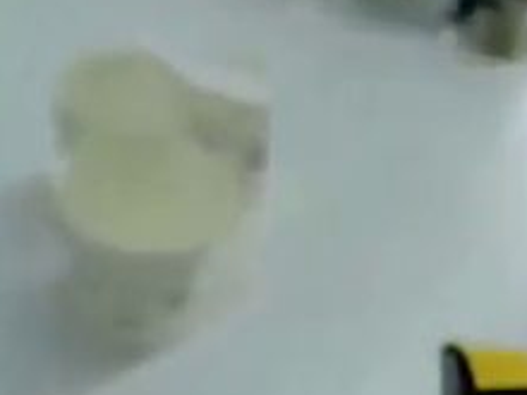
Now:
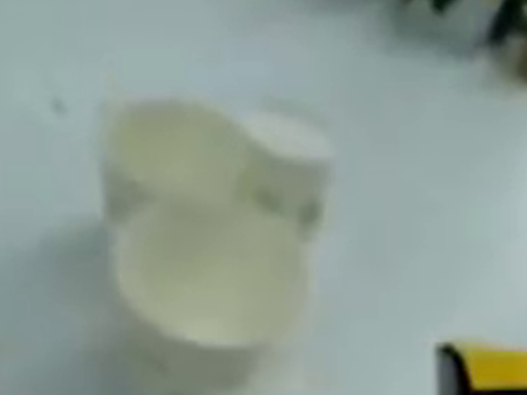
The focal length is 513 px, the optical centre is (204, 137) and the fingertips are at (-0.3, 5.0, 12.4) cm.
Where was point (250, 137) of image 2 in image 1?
[190, 86]
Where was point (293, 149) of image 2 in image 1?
[232, 93]
